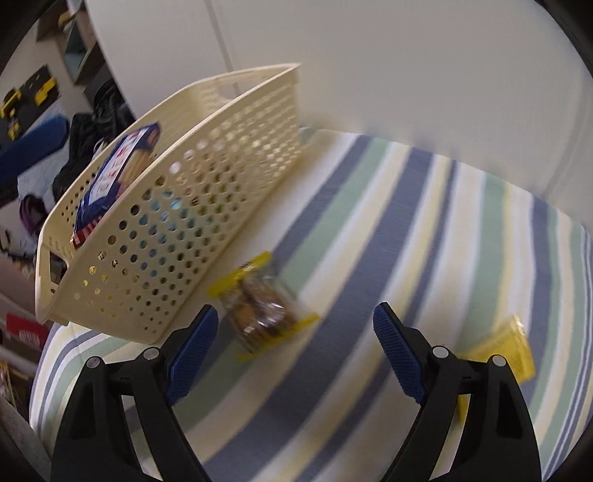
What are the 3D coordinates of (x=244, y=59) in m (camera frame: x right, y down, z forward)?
(-0.069, -0.247, 0.225)

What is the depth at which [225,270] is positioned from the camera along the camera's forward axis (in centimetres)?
18.3

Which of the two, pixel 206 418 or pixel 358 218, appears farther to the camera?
pixel 358 218

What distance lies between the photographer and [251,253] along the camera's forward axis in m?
0.188

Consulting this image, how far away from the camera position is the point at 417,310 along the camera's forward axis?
0.138 m

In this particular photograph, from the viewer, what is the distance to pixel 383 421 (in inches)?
4.03

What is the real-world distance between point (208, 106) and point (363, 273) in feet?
0.964

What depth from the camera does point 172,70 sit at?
27.6cm

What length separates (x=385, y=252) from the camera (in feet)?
0.547

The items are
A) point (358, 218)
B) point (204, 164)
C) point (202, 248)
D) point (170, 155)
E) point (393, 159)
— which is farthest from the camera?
point (393, 159)

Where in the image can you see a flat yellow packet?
(507, 352)

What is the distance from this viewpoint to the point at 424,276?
15.0 centimetres

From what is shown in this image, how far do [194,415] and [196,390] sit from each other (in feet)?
0.068

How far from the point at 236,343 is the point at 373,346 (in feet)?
0.309

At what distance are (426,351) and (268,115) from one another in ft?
0.618

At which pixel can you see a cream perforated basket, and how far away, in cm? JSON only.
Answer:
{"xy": [207, 174], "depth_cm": 14.1}

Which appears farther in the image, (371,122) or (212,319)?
(371,122)

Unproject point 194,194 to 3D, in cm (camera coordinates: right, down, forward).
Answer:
(-6.7, -3.3, 13.8)

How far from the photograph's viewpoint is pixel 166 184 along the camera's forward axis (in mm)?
112
